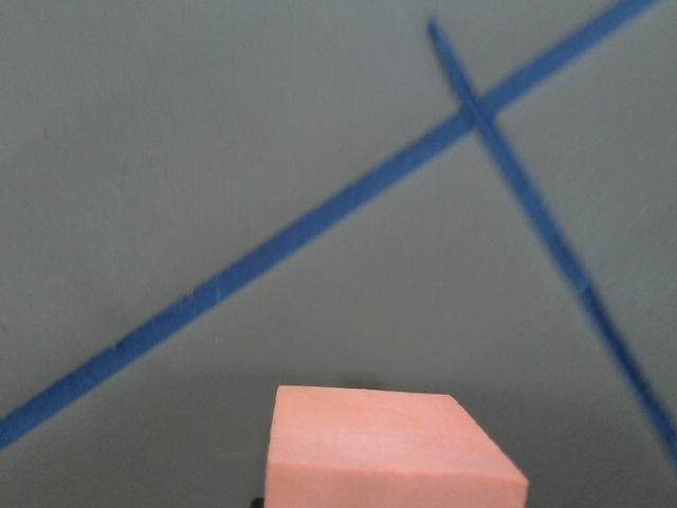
What's the distance to the spot at pixel (334, 167) from the camera position? (Unit: cm) Use a full sentence.
The camera is separated from the spot at pixel (334, 167) by 18.1 cm.
Tell me how far into the scene the spot at pixel (316, 177) sits, measured from the camera. (Unit: cm) Use a full sentence.
Relative to the camera, the spot at pixel (316, 177) sits at a depth of 18.0 cm.
the depth at the spot at pixel (615, 22)? (Unit: cm) Use a full sentence.
The image puts the spot at pixel (615, 22) at a depth of 19.2 cm.
Range to the spot at pixel (60, 29)? (Unit: cm) Use a full sentence.
Looking through the camera, the spot at pixel (60, 29) is about 16.9 cm away.
